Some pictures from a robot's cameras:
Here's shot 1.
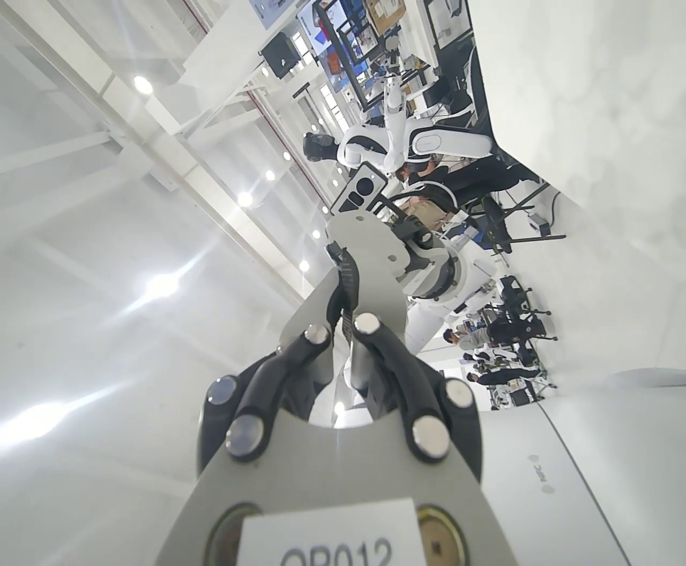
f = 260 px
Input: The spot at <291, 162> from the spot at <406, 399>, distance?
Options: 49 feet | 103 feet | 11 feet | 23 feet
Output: 23 feet
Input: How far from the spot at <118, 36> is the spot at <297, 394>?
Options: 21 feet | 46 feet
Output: 21 feet
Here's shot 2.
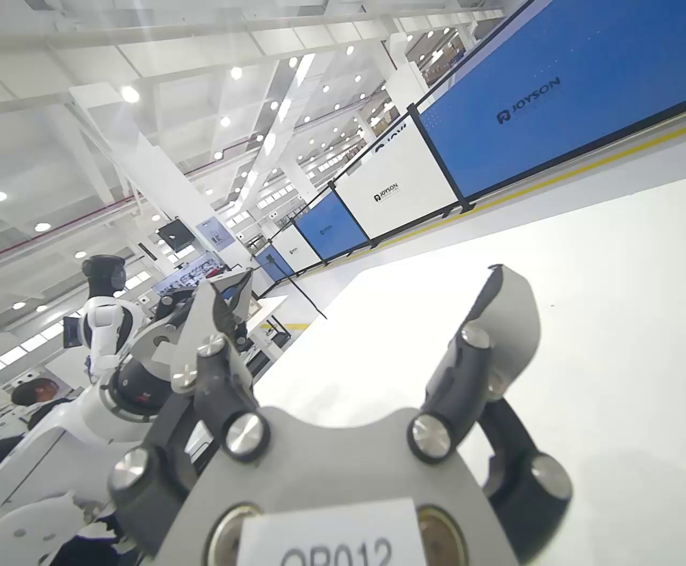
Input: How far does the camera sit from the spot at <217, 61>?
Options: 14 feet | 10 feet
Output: 14 feet
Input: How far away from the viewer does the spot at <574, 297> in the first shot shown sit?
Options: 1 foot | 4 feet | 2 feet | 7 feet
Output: 7 feet
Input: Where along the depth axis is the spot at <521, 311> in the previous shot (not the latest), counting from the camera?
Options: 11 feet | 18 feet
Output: 11 feet
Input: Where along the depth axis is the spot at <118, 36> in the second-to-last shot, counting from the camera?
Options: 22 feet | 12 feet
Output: 12 feet
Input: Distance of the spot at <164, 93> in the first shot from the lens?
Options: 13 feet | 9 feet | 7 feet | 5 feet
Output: 13 feet
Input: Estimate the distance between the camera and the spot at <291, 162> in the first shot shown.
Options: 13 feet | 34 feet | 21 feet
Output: 21 feet
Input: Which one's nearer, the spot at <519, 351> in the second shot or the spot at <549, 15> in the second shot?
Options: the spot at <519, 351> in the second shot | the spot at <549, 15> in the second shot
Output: the spot at <519, 351> in the second shot
